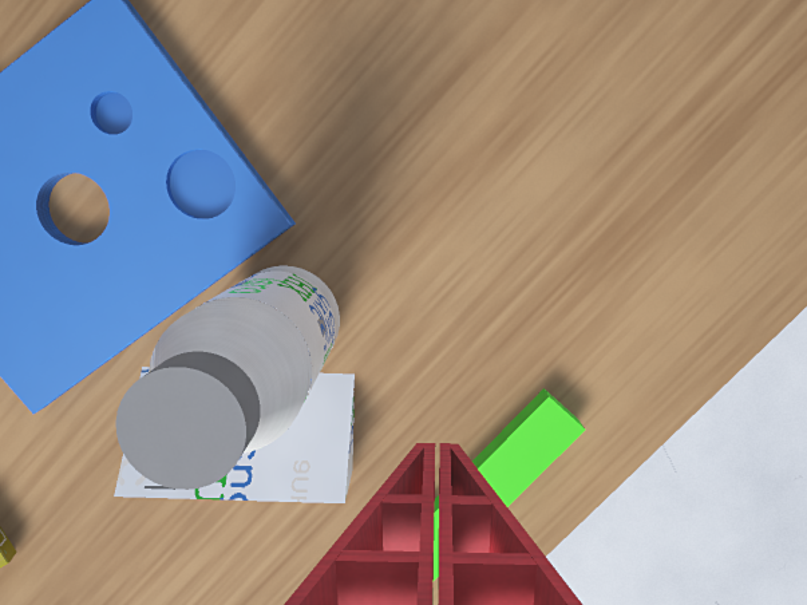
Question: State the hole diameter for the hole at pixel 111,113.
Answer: ~16 millimetres.

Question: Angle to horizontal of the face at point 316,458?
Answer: ~33 deg.

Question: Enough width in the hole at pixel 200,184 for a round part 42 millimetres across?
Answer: No.

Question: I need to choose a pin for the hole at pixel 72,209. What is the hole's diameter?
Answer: ~28 millimetres.

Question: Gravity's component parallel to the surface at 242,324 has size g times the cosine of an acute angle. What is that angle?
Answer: ~22 deg.

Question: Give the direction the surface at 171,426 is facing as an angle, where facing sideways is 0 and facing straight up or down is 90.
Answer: ~90 deg.

